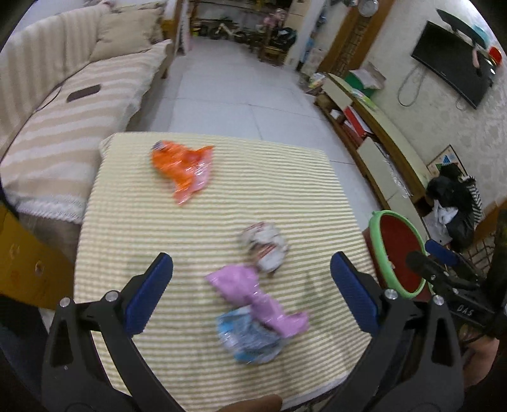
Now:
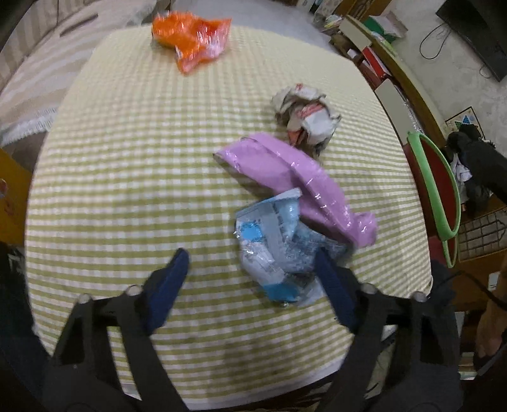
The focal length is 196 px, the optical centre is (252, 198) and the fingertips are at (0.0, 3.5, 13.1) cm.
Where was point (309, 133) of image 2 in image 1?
[263, 268]
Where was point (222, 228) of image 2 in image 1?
[212, 322]
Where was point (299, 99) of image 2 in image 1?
[258, 243]
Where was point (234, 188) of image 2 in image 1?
[219, 298]
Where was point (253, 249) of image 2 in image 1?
[227, 336]
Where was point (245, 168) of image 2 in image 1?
[223, 291]
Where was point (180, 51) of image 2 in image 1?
[175, 183]
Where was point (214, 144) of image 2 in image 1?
[205, 270]
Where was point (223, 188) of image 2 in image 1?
[212, 298]
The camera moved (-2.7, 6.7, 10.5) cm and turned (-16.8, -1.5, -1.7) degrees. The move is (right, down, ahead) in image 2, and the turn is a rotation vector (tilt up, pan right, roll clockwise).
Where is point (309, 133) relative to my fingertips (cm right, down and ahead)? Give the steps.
Same point in image 1: (263, 268)
Lens distortion: too large to triangulate
Estimated depth ~ 14.5 cm
Right of the camera ~ 4.5 cm
Down from the camera ~ -5.2 cm
Offset = (right, down, depth) - fingertips = (4.5, -5.2, 14.5) - (0.0, 3.5, 13.1) = (4.5, -8.7, 1.4) cm
Between the fingers? no
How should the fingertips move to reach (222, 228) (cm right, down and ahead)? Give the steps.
Same point in image 1: (212, 322)
Lens distortion: too large to triangulate
Estimated depth ~ 14.5 cm
Right of the camera = (x - centre x) * depth / focal length = (222 - 252) * 14.5 / 196 = -2.2 cm
Down from the camera = (y - centre y) * depth / focal length = (228 - 198) * 14.5 / 196 = 2.2 cm
Offset = (right, down, depth) - fingertips = (-2.2, 2.2, 14.5) - (0.0, 3.5, 13.1) = (-2.2, -1.3, 1.4) cm
Between the fingers? no
